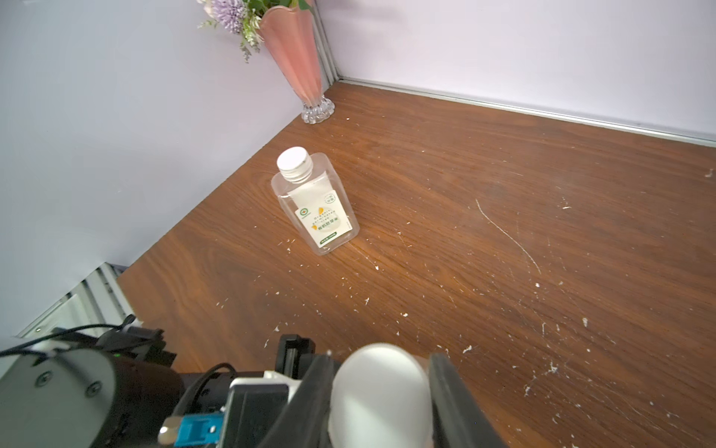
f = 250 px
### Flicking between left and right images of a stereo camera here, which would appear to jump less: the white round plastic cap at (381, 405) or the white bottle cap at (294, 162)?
the white bottle cap

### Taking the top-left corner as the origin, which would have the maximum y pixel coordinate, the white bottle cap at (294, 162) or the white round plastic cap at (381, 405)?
the white round plastic cap

